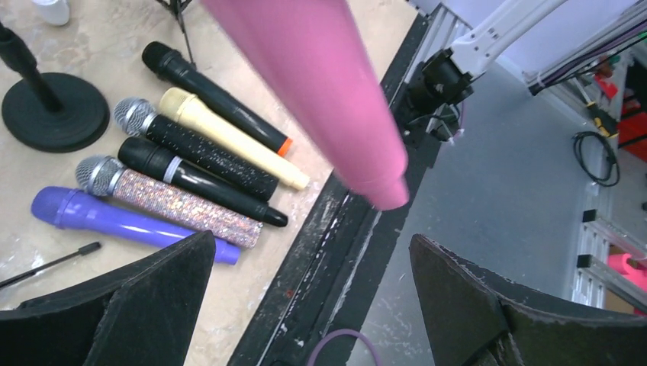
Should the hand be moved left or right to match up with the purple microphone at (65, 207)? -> For the purple microphone at (65, 207), it's left.
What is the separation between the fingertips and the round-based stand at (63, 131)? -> I estimate 426 mm.
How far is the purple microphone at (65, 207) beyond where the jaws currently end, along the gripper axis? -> 142 mm forward.
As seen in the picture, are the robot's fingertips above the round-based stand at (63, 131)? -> No.
